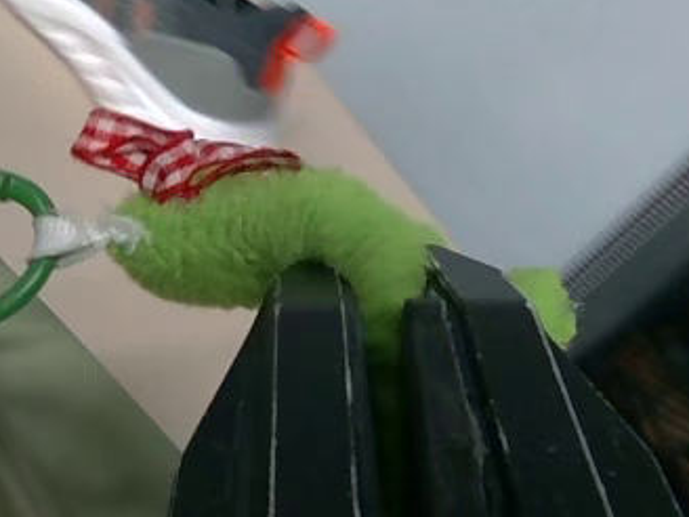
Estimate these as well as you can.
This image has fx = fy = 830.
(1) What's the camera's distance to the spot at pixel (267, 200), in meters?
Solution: ~0.095m.
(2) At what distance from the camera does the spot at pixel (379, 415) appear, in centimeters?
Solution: ~7.6cm.
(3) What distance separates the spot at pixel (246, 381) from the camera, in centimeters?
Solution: ~6.7cm.
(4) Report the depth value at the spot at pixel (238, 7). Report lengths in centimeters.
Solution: ~45.4cm.
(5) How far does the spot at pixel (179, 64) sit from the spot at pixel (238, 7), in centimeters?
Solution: ~5.4cm.
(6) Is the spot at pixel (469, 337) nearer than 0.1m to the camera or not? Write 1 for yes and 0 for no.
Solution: 1
